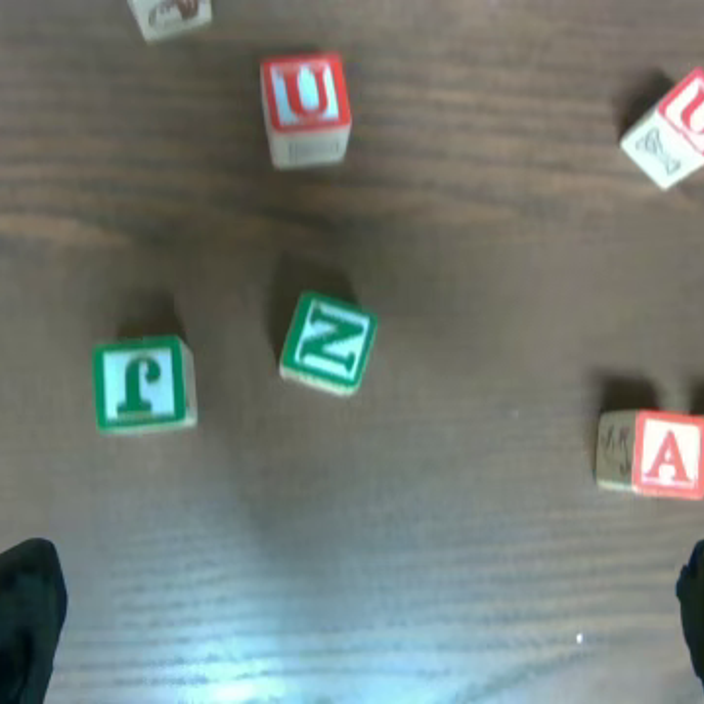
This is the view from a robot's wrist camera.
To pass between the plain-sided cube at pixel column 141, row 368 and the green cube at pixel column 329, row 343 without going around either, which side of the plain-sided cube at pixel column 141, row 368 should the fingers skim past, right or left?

right

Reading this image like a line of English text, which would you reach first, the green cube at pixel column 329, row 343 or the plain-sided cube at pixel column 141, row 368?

the plain-sided cube

